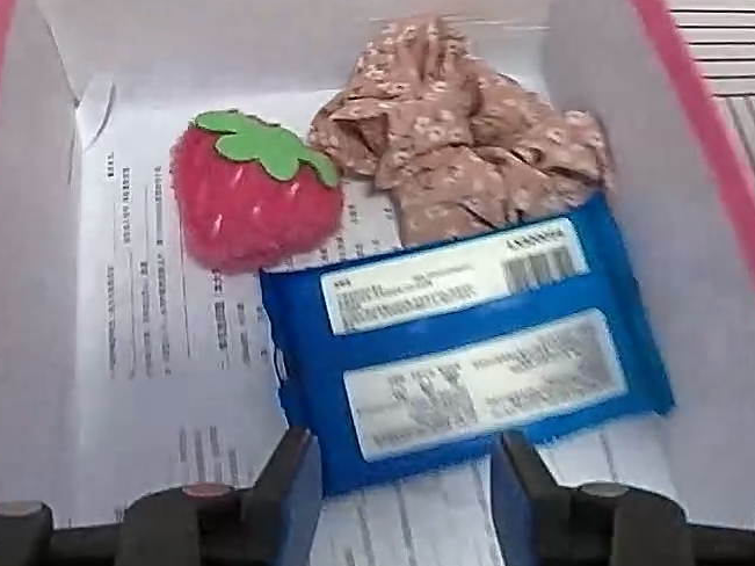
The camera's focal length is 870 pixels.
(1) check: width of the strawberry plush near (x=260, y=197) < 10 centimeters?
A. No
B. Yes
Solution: B.
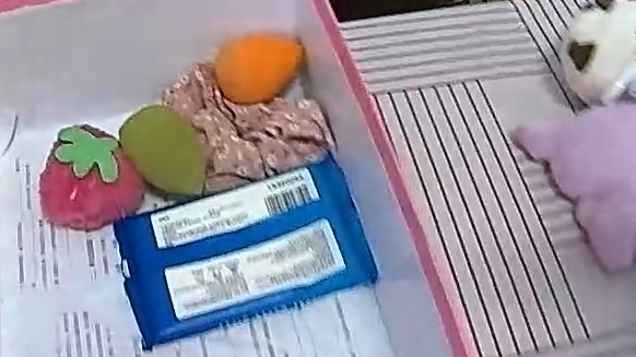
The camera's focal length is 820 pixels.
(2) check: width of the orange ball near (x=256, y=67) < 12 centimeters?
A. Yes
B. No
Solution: A.
